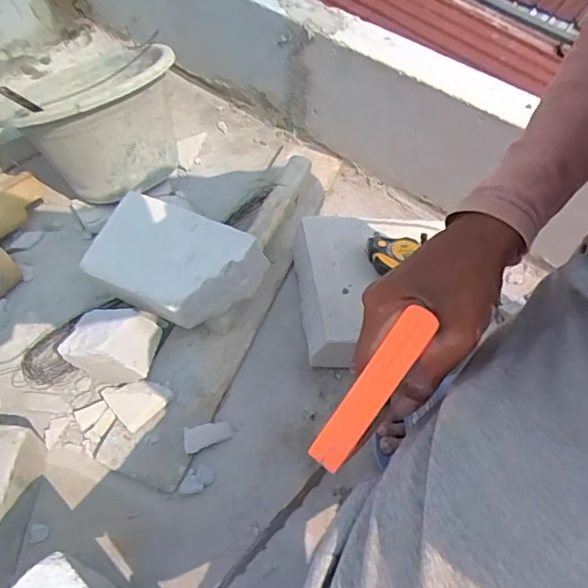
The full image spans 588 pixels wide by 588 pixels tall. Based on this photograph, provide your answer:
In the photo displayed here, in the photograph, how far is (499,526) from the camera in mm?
244

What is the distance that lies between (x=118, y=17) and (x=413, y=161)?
2.292 ft

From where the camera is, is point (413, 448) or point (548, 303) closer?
point (413, 448)

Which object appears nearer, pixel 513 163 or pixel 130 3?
pixel 513 163

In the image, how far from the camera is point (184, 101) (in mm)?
980

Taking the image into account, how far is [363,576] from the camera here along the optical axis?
25.2 centimetres

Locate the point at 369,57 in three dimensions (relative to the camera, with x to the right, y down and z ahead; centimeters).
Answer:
(10.8, -33.5, 73.4)

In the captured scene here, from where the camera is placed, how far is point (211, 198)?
33.30 inches

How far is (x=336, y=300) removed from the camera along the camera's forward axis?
0.650m

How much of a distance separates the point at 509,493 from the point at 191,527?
16.29 inches

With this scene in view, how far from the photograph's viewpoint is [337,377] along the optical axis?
2.223 feet

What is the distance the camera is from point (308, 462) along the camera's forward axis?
622 millimetres

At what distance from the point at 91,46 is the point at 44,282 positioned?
0.607 metres

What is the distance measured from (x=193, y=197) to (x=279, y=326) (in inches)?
11.19

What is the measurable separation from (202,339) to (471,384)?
442 mm

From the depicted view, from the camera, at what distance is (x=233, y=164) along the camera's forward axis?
892 millimetres

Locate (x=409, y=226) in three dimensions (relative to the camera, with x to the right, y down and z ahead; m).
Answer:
(0.159, -0.093, 0.713)

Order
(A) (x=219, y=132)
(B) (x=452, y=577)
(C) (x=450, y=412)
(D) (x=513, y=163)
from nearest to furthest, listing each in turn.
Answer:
(B) (x=452, y=577)
(C) (x=450, y=412)
(D) (x=513, y=163)
(A) (x=219, y=132)

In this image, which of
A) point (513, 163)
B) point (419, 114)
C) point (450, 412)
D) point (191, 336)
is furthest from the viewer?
point (419, 114)

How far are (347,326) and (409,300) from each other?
31.3 cm

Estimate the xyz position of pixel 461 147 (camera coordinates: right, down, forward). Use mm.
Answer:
(254, -223, 785)

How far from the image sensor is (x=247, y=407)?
25.16 inches

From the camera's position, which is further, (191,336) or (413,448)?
(191,336)
